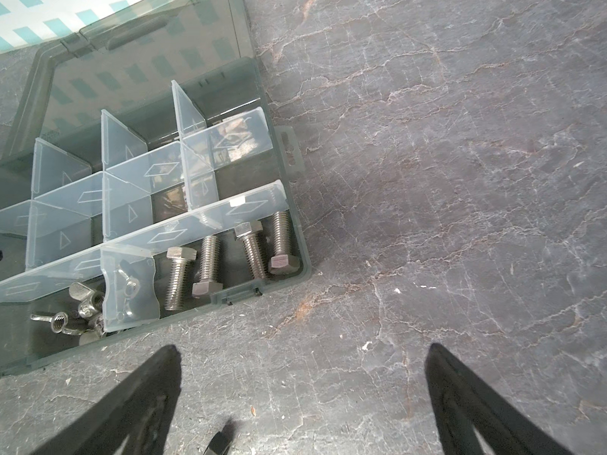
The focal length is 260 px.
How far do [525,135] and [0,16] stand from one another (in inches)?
28.30

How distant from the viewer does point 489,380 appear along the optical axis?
184 mm

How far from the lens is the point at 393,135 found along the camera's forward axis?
0.24m

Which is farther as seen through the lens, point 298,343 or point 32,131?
point 32,131

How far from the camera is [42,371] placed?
0.25m

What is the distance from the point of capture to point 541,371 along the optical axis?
17.9cm

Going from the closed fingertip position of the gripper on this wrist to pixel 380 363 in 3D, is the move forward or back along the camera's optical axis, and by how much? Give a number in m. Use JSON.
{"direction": "forward", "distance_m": 0.102}

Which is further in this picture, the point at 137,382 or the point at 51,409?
the point at 51,409

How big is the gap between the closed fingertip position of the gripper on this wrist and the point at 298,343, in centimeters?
12.3

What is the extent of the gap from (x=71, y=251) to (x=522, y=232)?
39.8cm

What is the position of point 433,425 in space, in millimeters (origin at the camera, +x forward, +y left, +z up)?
(184, -91, -129)

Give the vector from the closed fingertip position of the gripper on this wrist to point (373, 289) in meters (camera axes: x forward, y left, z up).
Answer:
(0.115, -0.059, 0.000)

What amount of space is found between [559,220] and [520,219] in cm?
2.7

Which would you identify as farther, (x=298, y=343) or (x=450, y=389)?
(x=298, y=343)

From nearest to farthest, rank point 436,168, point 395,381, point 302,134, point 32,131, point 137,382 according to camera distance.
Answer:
point 137,382, point 395,381, point 436,168, point 302,134, point 32,131

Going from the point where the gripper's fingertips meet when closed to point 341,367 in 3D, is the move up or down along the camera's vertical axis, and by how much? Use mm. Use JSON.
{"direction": "down", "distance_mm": 55}

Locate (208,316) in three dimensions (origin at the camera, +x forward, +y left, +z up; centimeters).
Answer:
(23.1, 8.5, -7.3)

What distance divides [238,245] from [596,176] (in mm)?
298

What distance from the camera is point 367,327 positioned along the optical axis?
0.675 feet

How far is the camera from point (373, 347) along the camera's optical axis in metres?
0.20

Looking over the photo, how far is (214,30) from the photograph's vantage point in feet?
1.03

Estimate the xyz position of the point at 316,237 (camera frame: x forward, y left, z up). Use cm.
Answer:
(23.0, -1.2, -0.8)

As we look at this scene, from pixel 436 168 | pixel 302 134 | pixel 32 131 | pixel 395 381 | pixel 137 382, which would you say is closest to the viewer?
pixel 137 382

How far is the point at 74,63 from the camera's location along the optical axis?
348 mm

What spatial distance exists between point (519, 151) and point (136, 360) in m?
0.38

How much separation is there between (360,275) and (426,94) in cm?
17.6

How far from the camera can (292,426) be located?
199 mm
